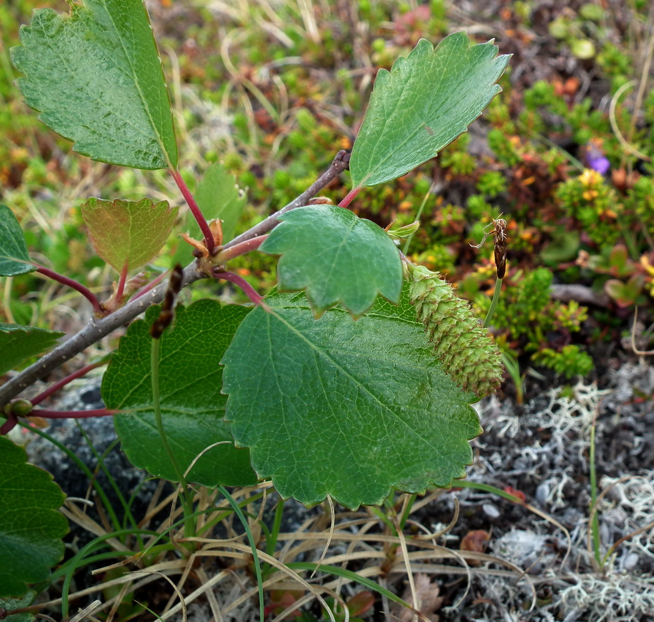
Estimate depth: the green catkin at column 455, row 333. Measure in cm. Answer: I'd say 11.9 cm.
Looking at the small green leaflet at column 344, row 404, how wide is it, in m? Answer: About 0.036 m, judging by the image.
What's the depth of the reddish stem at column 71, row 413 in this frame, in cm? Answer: 14.3 cm or so.
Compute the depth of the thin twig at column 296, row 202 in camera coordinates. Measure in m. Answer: 0.136 m.
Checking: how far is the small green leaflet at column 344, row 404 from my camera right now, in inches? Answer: Approximately 5.0 in.
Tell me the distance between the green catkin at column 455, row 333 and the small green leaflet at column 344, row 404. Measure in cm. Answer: My estimate is 1.9 cm.
